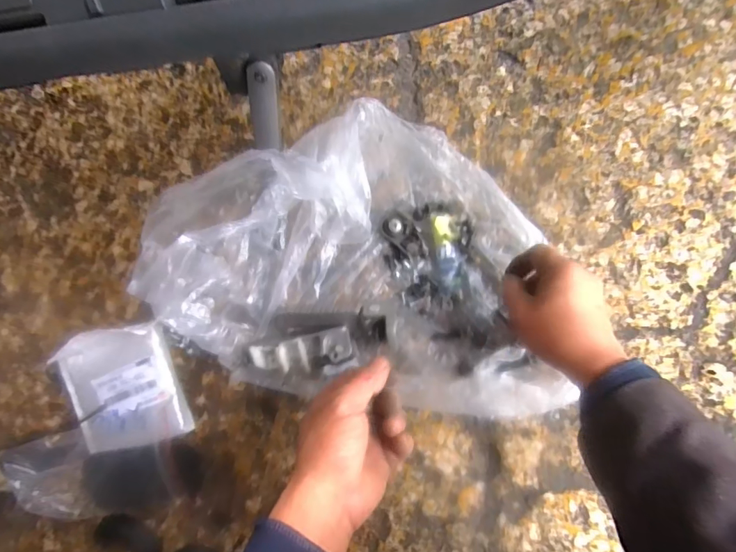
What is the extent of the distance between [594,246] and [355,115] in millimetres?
278

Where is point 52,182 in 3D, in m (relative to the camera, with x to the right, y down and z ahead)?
(-0.393, -0.117, 0.551)

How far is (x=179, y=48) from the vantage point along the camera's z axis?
26.4 centimetres

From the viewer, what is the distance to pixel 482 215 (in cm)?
46.5

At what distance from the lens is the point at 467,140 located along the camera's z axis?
19.17 inches

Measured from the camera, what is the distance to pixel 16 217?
550 mm

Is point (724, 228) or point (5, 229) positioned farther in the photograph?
point (5, 229)

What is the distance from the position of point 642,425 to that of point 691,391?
217 millimetres

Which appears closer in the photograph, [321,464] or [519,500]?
[321,464]

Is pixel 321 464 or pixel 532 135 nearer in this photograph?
pixel 321 464

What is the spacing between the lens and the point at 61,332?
52.8 centimetres

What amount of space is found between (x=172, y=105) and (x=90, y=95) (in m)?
0.113

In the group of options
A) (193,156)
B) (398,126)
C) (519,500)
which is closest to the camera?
(398,126)

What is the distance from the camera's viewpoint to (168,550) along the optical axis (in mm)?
488

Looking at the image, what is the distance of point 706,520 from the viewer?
9.61 inches

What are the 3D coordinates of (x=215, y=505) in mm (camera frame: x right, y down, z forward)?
(-169, 254, 489)

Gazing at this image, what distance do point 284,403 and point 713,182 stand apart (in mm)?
503

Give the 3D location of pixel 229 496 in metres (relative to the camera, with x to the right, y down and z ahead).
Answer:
(-0.152, 0.242, 0.486)

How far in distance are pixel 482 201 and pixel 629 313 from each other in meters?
0.188

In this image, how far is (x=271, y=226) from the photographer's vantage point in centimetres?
48.6

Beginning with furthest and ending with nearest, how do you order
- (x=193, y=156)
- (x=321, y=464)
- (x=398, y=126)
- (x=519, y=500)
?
(x=193, y=156) > (x=519, y=500) > (x=398, y=126) > (x=321, y=464)

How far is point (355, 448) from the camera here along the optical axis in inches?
12.31

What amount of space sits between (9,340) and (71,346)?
11.7 cm
